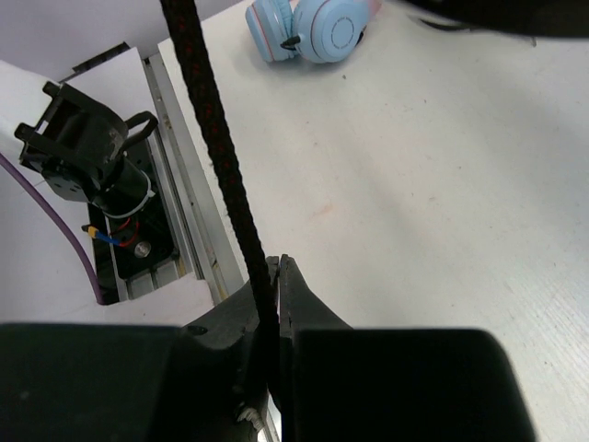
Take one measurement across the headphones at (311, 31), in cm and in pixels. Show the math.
True span ≈ 13.4 cm
Endpoints: (250, 31), (362, 31)
Span in the image = 362 - 250 = 112 px
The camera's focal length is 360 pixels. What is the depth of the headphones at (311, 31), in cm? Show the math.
Depth = focal length · true span / span in the image = 360 · 13.4 / 112 = 43.1 cm
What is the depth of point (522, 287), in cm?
29.9
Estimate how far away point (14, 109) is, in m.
0.29
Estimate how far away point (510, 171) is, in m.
0.34
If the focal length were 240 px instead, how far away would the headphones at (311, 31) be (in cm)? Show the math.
Depth = focal length · true span / span in the image = 240 · 13.4 / 112 = 28.7 cm
